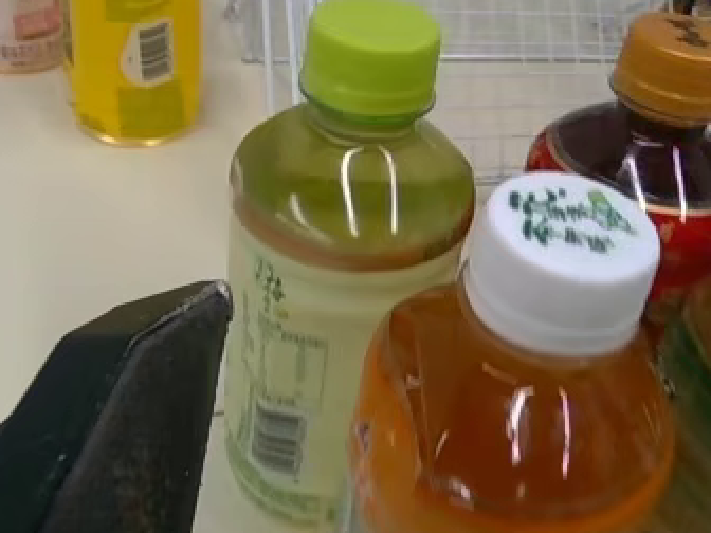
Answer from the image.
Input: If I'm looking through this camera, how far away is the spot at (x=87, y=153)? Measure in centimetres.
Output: 40.9 cm
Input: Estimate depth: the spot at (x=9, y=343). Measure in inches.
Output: 12.3 in
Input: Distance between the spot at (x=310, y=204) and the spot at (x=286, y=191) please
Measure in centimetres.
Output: 0.7 cm
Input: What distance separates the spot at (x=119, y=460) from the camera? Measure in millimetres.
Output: 71 mm
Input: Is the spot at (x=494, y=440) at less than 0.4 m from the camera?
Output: yes
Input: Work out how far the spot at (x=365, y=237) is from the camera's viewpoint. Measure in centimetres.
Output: 19.4 cm
